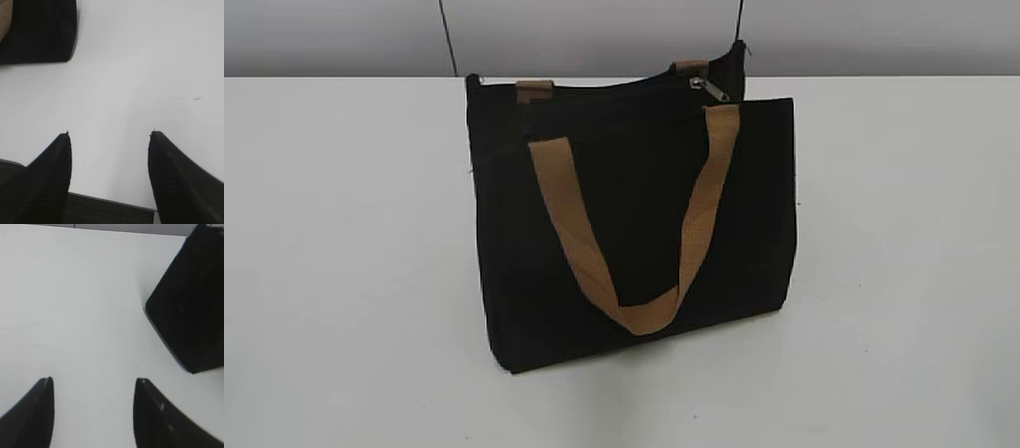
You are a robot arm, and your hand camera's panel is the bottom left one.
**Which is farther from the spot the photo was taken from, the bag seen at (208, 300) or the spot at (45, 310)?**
The spot at (45, 310).

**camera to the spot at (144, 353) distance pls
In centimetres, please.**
46.0 cm.

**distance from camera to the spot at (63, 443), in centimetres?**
34.2 cm.

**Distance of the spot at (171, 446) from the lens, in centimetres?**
7.5 cm.

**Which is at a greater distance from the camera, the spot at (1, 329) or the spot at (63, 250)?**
The spot at (63, 250).

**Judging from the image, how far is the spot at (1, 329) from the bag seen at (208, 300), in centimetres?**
32.7 cm.

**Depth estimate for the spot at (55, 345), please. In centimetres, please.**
44.1 cm.

